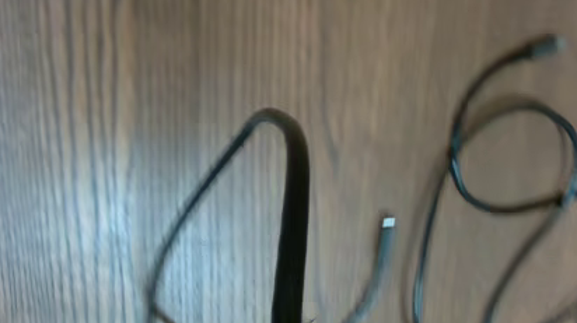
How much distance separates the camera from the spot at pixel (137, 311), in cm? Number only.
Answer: 26.4
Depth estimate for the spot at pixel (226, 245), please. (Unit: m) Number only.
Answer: 0.275
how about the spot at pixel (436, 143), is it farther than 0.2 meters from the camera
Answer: yes
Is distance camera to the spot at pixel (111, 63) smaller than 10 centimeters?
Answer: no
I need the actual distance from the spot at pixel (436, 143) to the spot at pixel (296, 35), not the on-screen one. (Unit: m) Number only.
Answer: 0.121
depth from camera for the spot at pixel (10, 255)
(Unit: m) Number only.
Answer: 0.237
